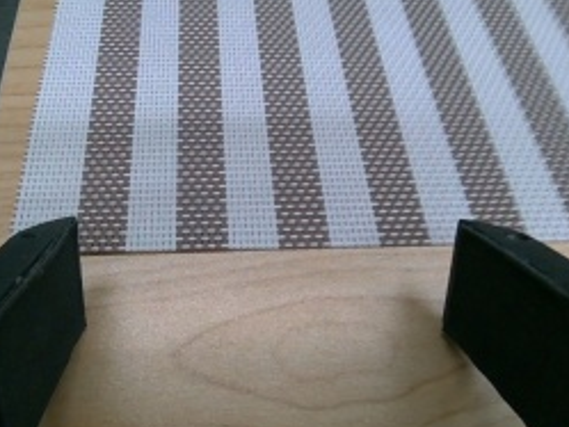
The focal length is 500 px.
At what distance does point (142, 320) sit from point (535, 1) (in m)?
0.151

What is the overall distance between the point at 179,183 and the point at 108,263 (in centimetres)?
2.5

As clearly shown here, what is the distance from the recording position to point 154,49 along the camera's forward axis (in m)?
0.136

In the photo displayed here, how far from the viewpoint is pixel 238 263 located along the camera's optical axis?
0.107 metres

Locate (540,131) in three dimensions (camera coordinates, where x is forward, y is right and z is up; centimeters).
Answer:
(13.6, 6.5, 2.1)

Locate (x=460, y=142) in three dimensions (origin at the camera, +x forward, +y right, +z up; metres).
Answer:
(0.131, 0.043, 0.018)

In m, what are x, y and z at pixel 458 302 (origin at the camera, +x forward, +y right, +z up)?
(0.091, 0.030, -0.016)

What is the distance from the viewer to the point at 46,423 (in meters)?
0.087

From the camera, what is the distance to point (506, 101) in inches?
5.50

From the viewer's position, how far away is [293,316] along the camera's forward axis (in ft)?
0.336

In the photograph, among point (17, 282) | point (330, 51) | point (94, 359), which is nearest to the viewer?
point (17, 282)

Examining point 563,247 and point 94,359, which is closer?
point 94,359

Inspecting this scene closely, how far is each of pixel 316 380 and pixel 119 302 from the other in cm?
4.3

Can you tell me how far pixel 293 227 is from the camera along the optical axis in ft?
0.370

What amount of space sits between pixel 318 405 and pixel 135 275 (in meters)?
0.045

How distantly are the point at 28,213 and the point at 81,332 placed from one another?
3.3 cm

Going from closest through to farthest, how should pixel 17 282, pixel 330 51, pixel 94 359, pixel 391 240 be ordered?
1. pixel 17 282
2. pixel 94 359
3. pixel 391 240
4. pixel 330 51

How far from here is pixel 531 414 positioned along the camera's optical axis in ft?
0.244

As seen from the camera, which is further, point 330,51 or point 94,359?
point 330,51

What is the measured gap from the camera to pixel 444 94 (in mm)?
139

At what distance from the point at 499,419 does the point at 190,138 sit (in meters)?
0.089

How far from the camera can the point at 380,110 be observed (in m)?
0.133
